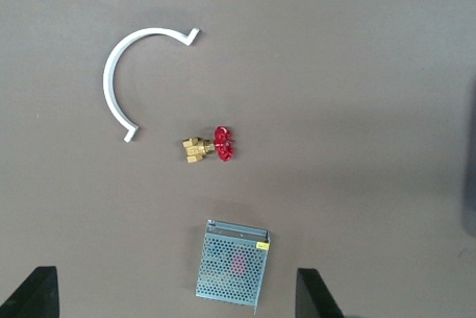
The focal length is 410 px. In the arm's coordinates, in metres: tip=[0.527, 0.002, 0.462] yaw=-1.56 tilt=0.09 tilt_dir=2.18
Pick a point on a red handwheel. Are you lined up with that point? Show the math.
Red handwheel: at (223, 133)
Where the gripper would land: (218, 139)
Gap right in the picture ≈ 0.007 m
Gap up in the picture ≈ 0.007 m
Picture right, in the arm's axes = (cos(yaw), sin(yaw)) = (cos(-1.56), sin(-1.56)) = (0.011, -1.000)
Picture up, in the arm's axes = (-sin(yaw), cos(yaw)) = (1.000, 0.011)
Move = gap right * picture right + gap up * picture up = 0.007 * (0.011, -1.000) + 0.007 * (1.000, 0.011) = (0.007, -0.007) m
New position = tip + move = (0.527, 0.002) + (0.007, -0.007) = (0.534, -0.005) m
Distance to move = sqrt(0.007^2 + (-0.007)^2) = 0.010 m
Lined up (within 0.02 m)? 0.010 < 0.02, so yes
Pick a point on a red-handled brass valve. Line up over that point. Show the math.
Red-handled brass valve: at (197, 148)
Where the gripper would land: (218, 139)
Gap right in the picture ≈ -0.033 m
Gap up in the picture ≈ -0.018 m
Picture right, in the arm's axes = (cos(yaw), sin(yaw)) = (cos(-1.56), sin(-1.56)) = (0.011, -1.000)
Picture up, in the arm's axes = (-sin(yaw), cos(yaw)) = (1.000, 0.011)
Move = gap right * picture right + gap up * picture up = -0.033 * (0.011, -1.000) + (-0.018) * (1.000, 0.011) = (-0.018, 0.033) m
New position = tip + move = (0.527, 0.002) + (-0.018, 0.033) = (0.509, 0.035) m
Distance to move = sqrt((-0.018)^2 + 0.033^2) = 0.038 m
Lined up before the move (within 0.02 m)? 0.038 >= 0.02, so no
